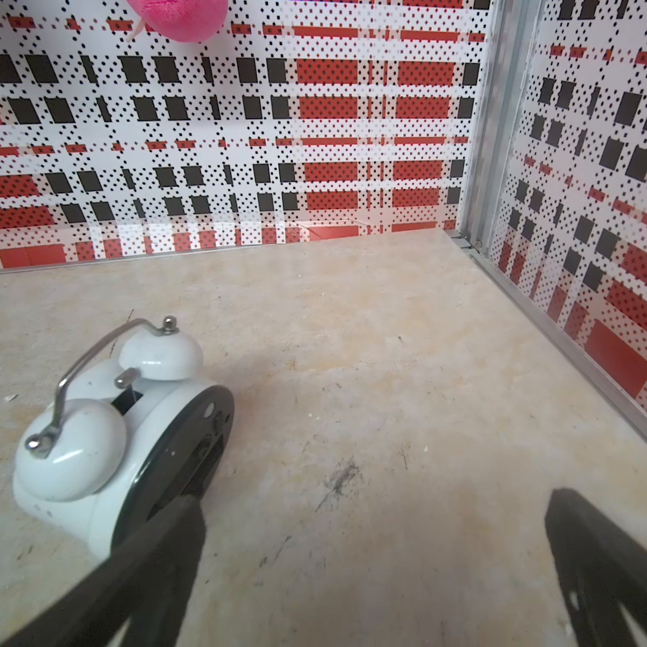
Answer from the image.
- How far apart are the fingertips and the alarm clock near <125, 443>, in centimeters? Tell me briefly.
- 10.1cm.
